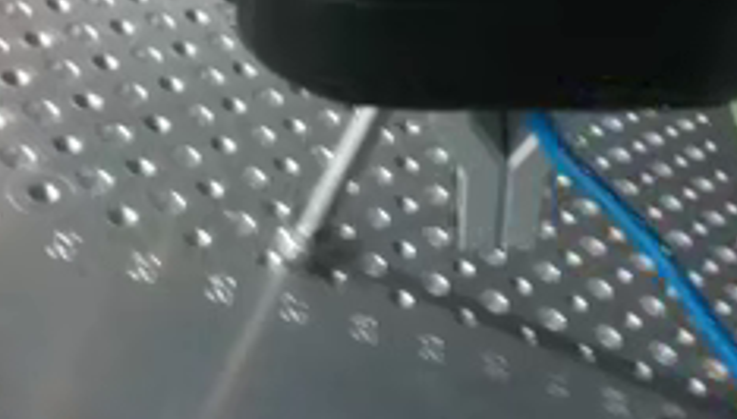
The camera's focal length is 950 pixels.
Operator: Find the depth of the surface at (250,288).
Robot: 25.6 cm.
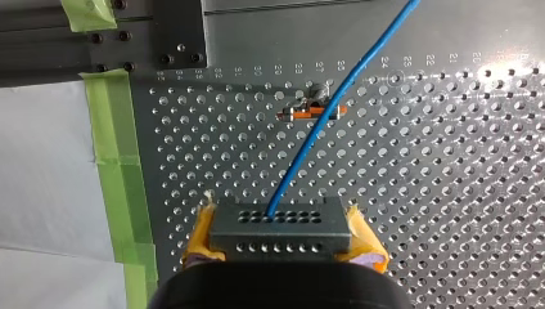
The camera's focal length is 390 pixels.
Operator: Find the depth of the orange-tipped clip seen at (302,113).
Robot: 22.4 cm.
